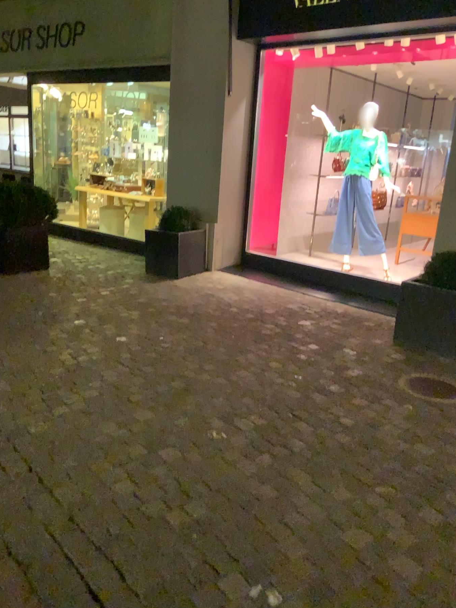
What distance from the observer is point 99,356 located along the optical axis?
367 cm

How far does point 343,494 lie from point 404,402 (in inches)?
43.1

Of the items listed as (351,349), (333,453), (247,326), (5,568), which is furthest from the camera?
(247,326)

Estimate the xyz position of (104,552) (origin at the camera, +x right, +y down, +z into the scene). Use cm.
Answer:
(-44, 89, 192)

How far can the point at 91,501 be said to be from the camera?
219 centimetres

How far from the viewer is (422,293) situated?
13.5 ft

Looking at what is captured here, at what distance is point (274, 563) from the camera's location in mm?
1917

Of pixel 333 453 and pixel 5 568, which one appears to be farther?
pixel 333 453

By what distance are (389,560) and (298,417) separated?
1.07 m

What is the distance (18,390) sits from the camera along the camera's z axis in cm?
313

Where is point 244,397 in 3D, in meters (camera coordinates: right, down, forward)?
(0.10, 0.55, 3.19)

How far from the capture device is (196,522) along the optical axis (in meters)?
2.11

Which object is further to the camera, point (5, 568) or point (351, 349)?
point (351, 349)

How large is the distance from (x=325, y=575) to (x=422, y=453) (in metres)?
1.05

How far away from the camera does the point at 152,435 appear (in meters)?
2.72

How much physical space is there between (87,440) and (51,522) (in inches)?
23.6

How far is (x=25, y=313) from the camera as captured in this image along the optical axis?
4.43 m

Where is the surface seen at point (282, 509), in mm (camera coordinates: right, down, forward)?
(224, 840, 2204)

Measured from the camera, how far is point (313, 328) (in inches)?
175

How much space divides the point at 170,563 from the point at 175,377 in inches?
63.0

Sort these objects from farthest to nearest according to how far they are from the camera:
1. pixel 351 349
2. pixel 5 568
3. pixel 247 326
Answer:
pixel 247 326 → pixel 351 349 → pixel 5 568

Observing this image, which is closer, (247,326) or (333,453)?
(333,453)

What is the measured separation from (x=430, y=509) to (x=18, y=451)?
185 cm
